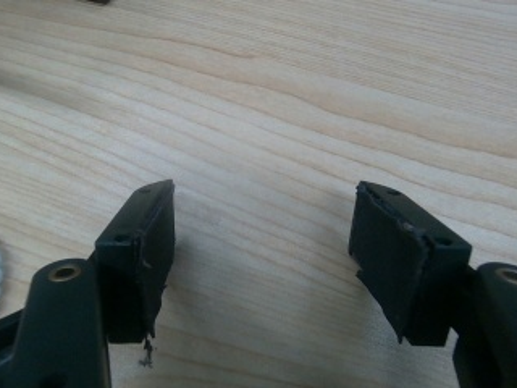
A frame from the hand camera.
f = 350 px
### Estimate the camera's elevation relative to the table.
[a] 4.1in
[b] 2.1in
a

